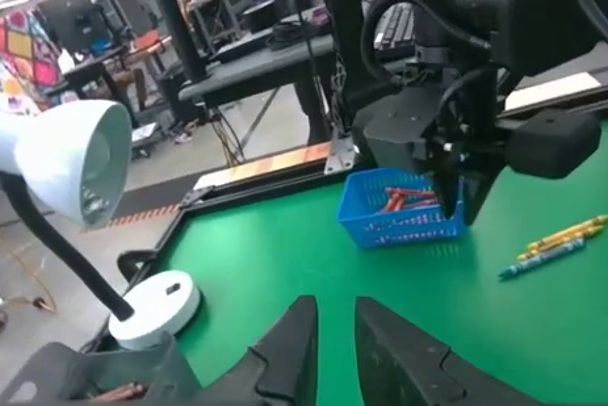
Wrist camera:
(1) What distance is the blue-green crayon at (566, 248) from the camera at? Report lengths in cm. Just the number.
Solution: 42.1
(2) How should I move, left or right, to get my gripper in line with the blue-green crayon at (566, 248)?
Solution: right
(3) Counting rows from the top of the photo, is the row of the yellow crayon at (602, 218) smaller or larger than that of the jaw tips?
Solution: smaller
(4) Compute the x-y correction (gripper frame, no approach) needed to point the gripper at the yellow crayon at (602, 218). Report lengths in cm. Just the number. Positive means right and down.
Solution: 30.3, 7.2
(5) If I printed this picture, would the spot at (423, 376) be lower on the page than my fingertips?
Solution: yes
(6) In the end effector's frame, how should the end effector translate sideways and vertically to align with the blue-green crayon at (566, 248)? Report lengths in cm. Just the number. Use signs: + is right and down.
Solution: 25.7, 9.6
